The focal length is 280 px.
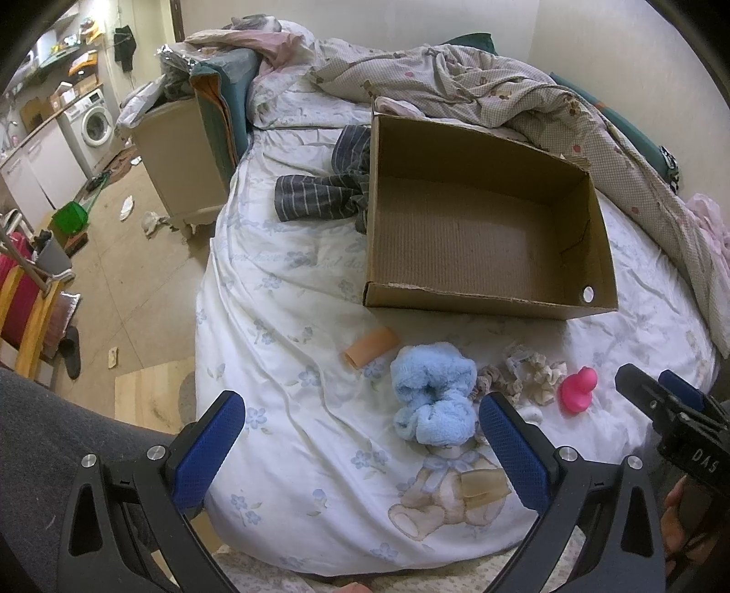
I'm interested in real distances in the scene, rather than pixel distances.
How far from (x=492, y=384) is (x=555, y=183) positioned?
27.7 centimetres

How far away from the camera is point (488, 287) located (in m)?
0.310

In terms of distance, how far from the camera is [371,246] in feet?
0.687

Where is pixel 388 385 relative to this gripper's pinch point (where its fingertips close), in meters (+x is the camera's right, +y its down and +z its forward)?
(0.025, 0.035, 0.122)

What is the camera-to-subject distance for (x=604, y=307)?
0.773ft

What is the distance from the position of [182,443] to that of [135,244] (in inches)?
55.05

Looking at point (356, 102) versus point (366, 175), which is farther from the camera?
point (356, 102)

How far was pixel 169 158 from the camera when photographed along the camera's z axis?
0.622 metres

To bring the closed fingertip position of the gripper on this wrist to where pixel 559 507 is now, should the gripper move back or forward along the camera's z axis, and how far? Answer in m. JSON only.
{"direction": "back", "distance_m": 0.088}

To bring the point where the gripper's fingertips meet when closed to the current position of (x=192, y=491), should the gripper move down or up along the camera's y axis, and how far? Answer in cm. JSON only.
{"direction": "down", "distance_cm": 2.0}

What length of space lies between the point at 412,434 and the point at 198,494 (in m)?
0.179

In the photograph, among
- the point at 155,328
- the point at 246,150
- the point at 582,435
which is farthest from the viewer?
the point at 155,328

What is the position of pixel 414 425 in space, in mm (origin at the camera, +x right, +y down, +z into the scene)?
(41, 92, 208)

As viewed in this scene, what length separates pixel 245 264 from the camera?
319 mm

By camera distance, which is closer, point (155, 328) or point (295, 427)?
point (295, 427)

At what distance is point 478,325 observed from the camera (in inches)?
11.53

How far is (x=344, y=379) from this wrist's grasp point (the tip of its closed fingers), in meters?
0.128

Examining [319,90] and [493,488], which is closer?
[493,488]

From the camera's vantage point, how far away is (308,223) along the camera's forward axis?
356 mm

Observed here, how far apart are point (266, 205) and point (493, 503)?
1.510 ft

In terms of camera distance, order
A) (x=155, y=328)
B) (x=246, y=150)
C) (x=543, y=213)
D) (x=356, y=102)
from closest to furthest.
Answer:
(x=543, y=213) < (x=246, y=150) < (x=356, y=102) < (x=155, y=328)

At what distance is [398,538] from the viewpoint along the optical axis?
17.7 cm

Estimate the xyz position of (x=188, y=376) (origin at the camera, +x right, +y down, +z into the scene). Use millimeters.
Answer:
(-404, 152, 552)

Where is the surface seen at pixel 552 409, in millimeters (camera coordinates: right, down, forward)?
(208, 108, 241)

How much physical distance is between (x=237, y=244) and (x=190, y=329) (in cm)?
61.8

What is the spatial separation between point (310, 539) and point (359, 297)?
0.806ft

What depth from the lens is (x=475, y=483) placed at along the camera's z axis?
196mm
